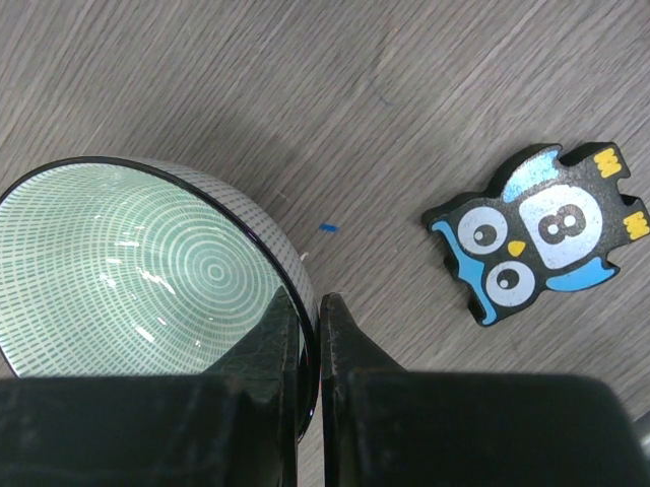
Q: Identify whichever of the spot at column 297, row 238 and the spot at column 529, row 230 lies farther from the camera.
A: the spot at column 297, row 238
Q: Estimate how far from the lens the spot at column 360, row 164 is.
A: 0.175 m
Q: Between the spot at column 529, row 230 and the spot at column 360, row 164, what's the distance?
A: 0.067 m
